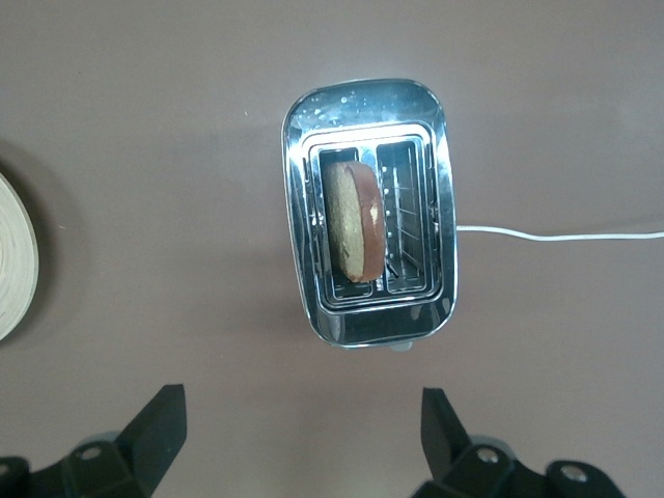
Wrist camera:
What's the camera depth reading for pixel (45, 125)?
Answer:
20.3 inches
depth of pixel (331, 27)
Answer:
20.1 inches
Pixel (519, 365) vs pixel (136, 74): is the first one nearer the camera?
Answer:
no
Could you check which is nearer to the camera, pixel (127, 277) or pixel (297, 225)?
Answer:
pixel (297, 225)
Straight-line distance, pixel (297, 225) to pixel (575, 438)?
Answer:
23.0 inches
